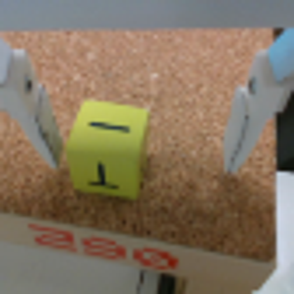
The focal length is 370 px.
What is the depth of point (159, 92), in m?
0.236
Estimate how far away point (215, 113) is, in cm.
22.6
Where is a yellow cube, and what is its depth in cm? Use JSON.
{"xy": [106, 145], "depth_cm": 16.2}
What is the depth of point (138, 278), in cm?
27.5
